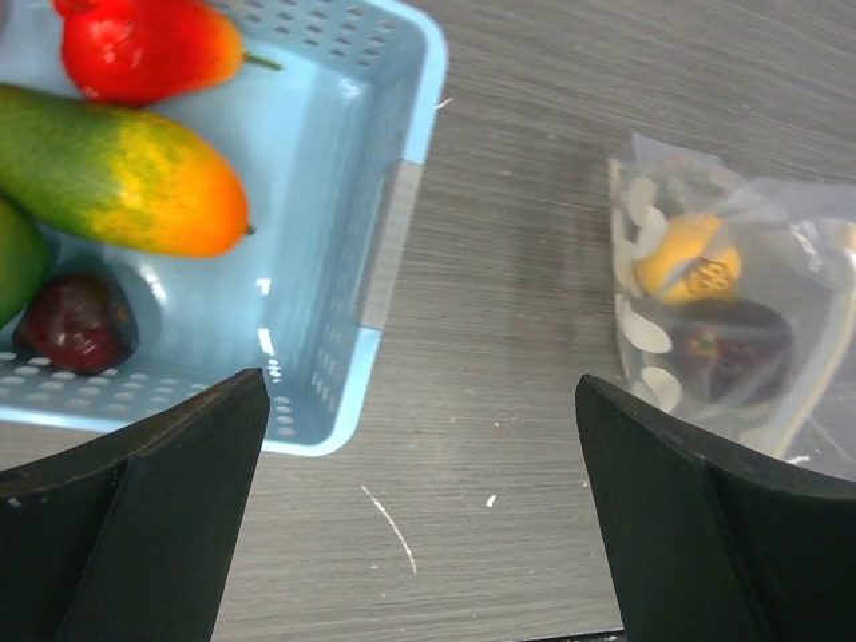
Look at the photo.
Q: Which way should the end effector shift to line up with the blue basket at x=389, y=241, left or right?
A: Left.
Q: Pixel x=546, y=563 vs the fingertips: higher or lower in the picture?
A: Lower.
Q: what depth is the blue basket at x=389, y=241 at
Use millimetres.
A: 243 millimeters.
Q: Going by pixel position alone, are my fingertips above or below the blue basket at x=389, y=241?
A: Below.
